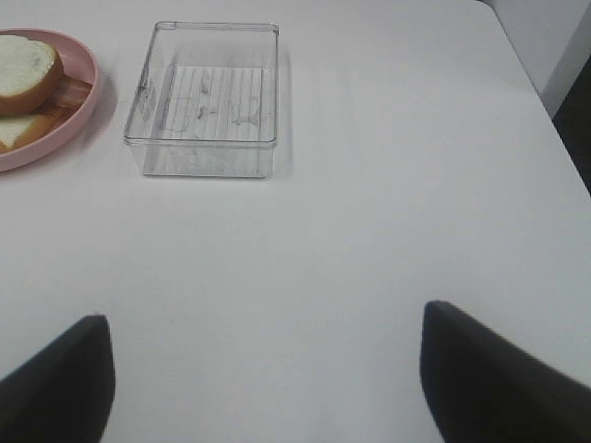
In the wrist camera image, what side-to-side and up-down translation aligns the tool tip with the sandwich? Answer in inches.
8.9 inches left, 0.1 inches up
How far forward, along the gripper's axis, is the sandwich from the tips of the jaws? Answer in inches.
About 15.2 inches
